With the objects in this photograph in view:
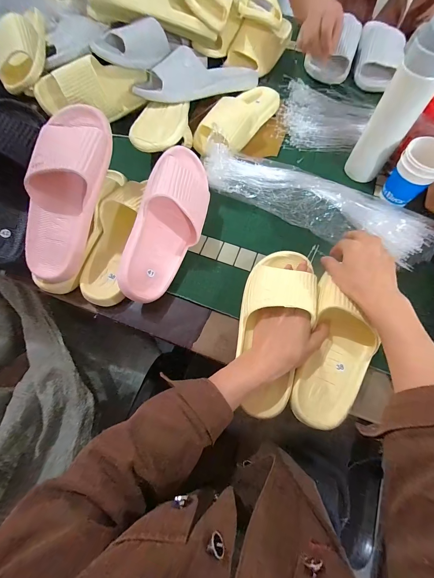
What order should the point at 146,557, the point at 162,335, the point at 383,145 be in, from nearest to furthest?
1. the point at 146,557
2. the point at 162,335
3. the point at 383,145

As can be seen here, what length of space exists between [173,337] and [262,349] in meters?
0.136

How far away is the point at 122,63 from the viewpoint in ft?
1.767

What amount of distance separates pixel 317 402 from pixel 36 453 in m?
0.493

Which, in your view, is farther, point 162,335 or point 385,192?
point 385,192

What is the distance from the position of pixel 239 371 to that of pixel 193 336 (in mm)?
101

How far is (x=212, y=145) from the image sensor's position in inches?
18.13

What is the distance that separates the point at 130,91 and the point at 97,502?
71.9 centimetres

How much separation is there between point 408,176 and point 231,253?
32.2 centimetres

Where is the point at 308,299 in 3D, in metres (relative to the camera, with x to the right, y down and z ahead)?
(0.125, 0.015, 0.359)

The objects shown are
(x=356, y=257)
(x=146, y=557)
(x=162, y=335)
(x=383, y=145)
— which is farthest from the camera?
(x=383, y=145)

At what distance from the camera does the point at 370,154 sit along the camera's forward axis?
0.471 metres

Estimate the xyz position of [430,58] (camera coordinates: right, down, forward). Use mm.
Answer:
(282, -304, 346)

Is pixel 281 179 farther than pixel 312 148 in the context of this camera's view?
No

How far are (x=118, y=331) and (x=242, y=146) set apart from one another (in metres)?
0.604

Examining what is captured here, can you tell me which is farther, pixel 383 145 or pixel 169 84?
pixel 169 84

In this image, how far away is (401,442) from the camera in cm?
25.8

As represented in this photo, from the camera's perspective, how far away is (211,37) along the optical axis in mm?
634

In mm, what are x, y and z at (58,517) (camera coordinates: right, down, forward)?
(-135, 195, 223)

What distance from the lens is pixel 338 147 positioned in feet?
1.816

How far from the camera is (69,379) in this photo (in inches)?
20.86

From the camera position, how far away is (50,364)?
526 mm

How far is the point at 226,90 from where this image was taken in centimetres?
58.0
